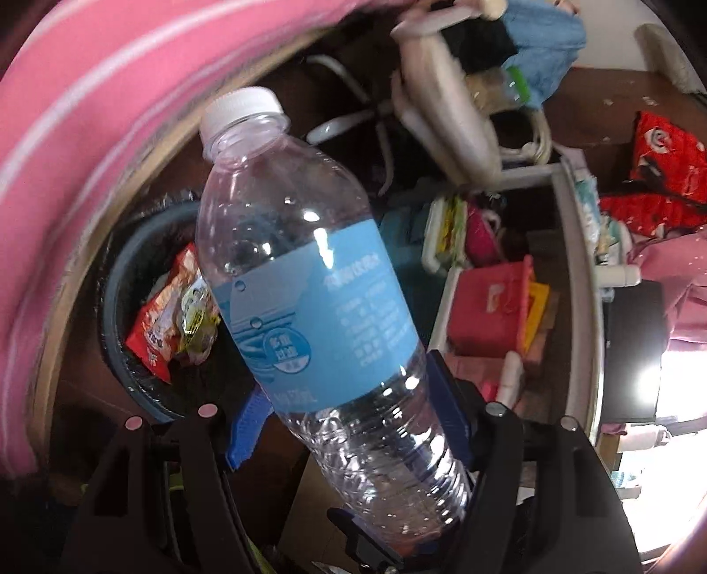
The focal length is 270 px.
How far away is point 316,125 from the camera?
0.76 meters

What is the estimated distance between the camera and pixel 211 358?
44.2cm

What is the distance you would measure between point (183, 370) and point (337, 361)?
0.43 meters

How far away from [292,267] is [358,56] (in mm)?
1171

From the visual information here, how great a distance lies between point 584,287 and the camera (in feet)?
1.50

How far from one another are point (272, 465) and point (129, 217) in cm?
70.7

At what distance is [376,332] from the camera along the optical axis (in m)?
0.08

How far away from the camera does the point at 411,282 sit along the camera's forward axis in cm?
87.2

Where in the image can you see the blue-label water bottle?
(305,283)

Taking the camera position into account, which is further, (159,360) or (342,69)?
(342,69)

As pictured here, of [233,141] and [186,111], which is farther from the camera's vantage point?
[186,111]

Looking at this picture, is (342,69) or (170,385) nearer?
(170,385)

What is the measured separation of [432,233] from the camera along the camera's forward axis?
0.80 metres

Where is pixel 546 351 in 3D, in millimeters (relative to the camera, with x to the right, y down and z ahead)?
(480, 155, 534)

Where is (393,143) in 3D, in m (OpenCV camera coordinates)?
(0.150, -0.524, 0.883)

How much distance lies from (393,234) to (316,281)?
0.89 meters

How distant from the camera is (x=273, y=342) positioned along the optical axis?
0.08m

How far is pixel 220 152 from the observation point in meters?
0.08
